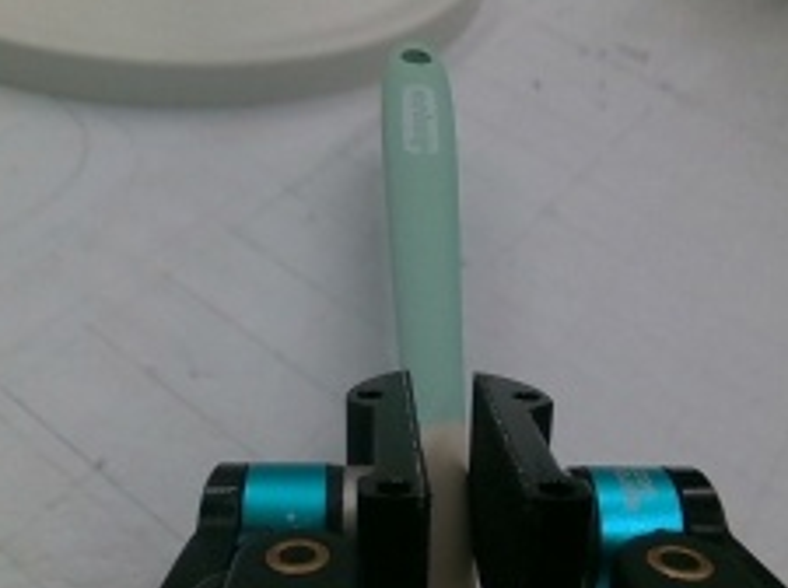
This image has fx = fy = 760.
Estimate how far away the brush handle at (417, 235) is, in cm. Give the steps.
Actual size: about 1.3 cm
Endpoints: (389, 238), (456, 233)
Apparent size = sqrt((456 - 389)^2 + (238 - 233)^2) = 67 px
Depth = focal length * actual size / apparent size = 760 * 1.3 / 67 = 14.7 cm
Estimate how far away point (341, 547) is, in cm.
6.9
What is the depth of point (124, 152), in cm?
17.8
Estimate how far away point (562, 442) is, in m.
0.146
